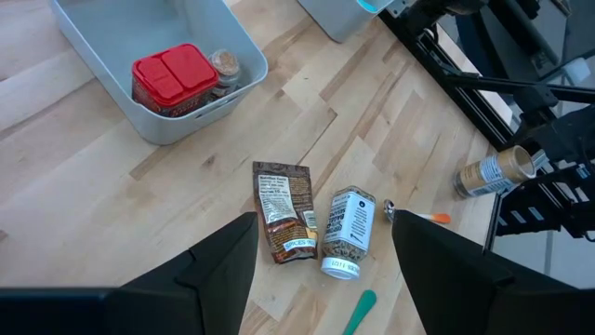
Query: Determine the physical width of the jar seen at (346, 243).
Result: The jar seen at (346, 243) is roughly 0.052 m across.
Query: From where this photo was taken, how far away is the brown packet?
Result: The camera is separated from the brown packet by 0.362 m.
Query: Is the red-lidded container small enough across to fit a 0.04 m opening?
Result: no
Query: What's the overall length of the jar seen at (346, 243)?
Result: The length of the jar seen at (346, 243) is about 0.111 m.
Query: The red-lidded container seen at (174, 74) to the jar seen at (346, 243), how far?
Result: The distance of the red-lidded container seen at (174, 74) from the jar seen at (346, 243) is about 0.248 m.
